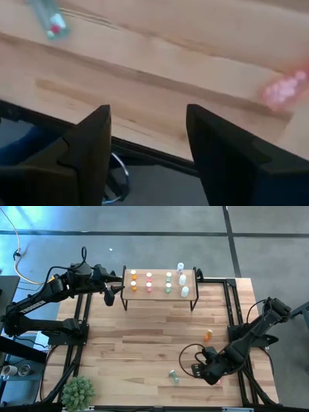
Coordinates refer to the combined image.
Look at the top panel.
### Do I correct left or right to get aligned with the pink bottle located at (306, 79)?
right

### How far ahead of your fingertips is the pink bottle located at (306, 79), counting only the way the gripper faces? Measure in inches.
4.1

